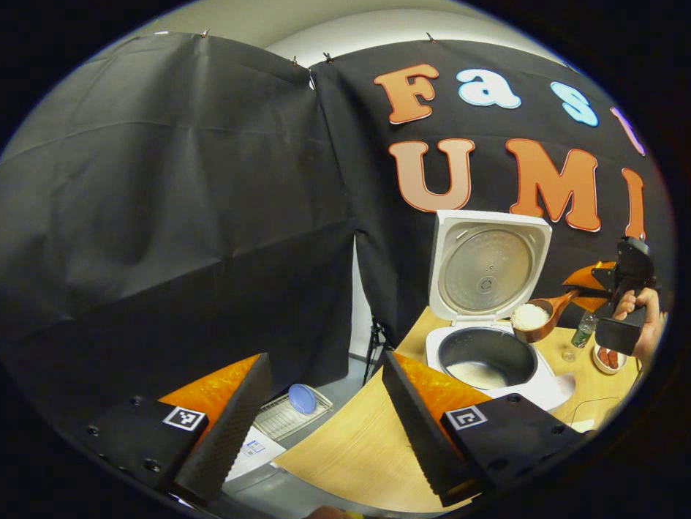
What distance separates the spot at pixel (188, 413) from the camera? No need to be exact.
0.05 meters.

Is the spot at pixel (153, 378) less than 0.1 meters out from the lens?
No.

Give the depth of the rice cooker near (487, 356) relative to the camera. No need to be exact.
0.42 meters.

Depth reading at the spot at pixel (370, 431)? No need to be exact.
0.34 meters.

The spot at pixel (374, 132) — depth? No need to be exact.
0.88 meters.

